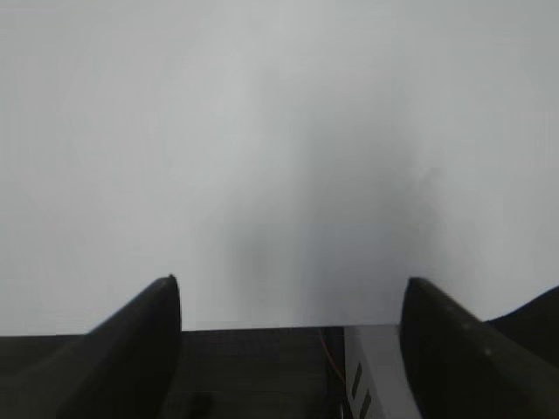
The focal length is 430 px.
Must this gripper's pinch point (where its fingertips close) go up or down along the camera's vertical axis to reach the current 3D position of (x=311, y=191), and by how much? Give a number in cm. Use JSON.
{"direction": "up", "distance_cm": 3.6}

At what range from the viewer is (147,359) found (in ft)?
0.310

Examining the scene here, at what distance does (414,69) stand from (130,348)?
0.601ft

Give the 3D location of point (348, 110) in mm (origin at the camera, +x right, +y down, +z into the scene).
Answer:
(34, -44, 217)

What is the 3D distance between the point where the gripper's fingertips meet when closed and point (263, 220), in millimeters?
110

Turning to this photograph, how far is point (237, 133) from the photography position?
0.222 meters

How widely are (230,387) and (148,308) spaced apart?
891 mm

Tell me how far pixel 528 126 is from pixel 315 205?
11.1 centimetres

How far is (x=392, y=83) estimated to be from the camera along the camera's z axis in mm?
213

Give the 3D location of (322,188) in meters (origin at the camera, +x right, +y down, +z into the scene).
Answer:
(0.021, -0.005, 0.223)

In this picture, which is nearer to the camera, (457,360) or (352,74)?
(457,360)

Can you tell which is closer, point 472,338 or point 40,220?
point 472,338

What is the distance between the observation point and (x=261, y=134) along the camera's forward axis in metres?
0.221

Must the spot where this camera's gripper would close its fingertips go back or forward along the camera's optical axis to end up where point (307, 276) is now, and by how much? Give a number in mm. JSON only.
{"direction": "forward", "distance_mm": 112}

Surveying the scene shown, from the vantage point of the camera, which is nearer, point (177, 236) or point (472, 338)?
point (472, 338)

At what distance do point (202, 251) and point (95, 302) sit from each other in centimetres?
7.0

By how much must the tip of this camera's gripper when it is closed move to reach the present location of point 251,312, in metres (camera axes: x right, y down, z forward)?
(-0.019, 0.032, 0.119)

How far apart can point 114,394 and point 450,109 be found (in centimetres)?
19.3

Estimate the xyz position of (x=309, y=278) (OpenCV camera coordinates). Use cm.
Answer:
(1.5, 4.4, 23.2)

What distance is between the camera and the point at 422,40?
0.209 m

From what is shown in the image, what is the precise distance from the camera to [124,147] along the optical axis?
23.1 cm

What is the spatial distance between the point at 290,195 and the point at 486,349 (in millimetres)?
151

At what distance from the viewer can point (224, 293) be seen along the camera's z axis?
0.236m

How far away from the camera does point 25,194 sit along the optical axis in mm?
234

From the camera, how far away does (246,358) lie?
0.887m
